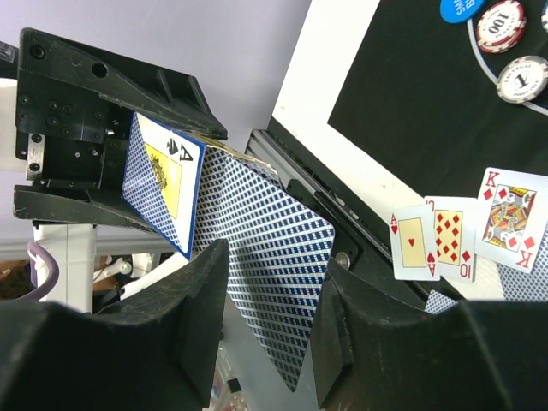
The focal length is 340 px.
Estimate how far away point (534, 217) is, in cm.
29.9
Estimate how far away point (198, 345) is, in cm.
8.9
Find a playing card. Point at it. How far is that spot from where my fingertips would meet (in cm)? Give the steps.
Where the fingertips would meet: pixel (265, 246), depth ≈ 14.9 cm
Playing card: pixel (512, 197), depth ≈ 31.4 cm
Ahead = object depth − fingertip depth = 31.4 − 14.9 = 16.5 cm
Right of the fingertips ≈ 22.9 cm
Down from the fingertips ≈ -2.5 cm
Total distance = √(ahead² + right² + down²) = √(16.5² + 22.9² + (-2.5)²) = 28.3 cm
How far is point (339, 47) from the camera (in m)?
0.520
